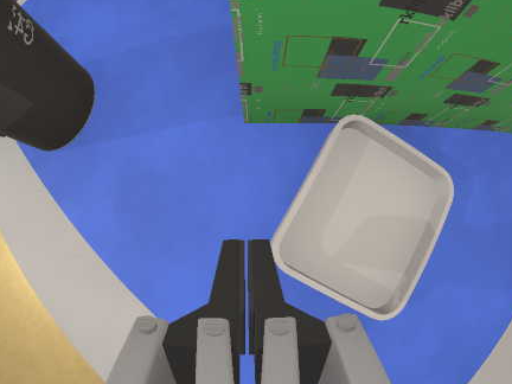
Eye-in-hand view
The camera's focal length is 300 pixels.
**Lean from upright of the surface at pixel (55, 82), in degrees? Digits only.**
0

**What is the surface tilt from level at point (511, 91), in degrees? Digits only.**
90

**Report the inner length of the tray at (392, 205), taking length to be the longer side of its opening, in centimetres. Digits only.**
7

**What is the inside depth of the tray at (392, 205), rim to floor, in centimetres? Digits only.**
1

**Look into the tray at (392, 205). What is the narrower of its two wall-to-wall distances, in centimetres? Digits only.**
6

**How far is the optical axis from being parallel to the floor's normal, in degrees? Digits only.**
6

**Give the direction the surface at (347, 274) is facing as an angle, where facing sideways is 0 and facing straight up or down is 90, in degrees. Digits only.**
90

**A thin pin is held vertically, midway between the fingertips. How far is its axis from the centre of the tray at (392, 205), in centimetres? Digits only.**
6

